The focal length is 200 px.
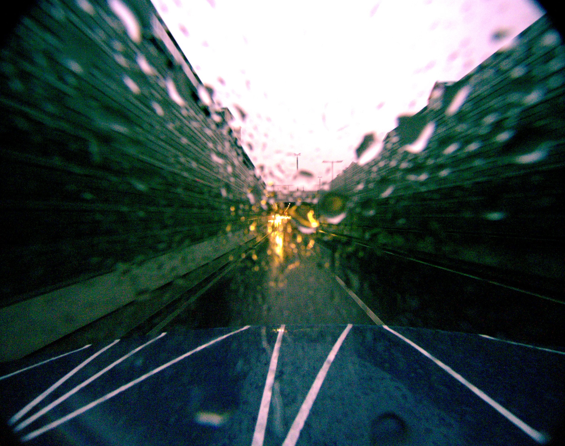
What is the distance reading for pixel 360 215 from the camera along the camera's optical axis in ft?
48.3

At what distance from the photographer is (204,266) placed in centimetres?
678

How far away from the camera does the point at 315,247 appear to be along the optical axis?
1227 centimetres

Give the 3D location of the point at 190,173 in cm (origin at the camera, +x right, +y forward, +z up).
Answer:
(-281, 599, 155)

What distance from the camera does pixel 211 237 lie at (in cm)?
763

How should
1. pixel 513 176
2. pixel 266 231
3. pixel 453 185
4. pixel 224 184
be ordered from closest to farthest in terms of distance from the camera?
pixel 513 176 < pixel 453 185 < pixel 224 184 < pixel 266 231

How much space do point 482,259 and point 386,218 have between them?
569 centimetres

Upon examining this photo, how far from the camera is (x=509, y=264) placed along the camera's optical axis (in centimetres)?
468

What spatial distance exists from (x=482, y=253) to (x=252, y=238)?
13634 mm

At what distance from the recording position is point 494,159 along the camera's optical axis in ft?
17.1

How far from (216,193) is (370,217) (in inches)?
378

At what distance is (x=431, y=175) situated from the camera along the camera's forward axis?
24.4 feet

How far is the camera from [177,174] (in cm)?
527

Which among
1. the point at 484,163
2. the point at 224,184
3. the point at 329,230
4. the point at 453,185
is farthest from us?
the point at 329,230

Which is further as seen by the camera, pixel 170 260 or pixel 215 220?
pixel 215 220

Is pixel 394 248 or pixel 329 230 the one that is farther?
pixel 329 230

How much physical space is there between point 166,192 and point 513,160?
27.5 feet

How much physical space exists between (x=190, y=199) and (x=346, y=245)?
14349 millimetres

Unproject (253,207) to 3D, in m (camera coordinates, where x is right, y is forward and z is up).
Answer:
(-2.69, 17.82, 1.55)

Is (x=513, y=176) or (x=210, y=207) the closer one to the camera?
(x=513, y=176)

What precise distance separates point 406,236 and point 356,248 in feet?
20.9

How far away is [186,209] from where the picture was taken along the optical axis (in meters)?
5.71

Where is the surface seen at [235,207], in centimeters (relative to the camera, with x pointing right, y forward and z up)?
(-275, 1129, 100)
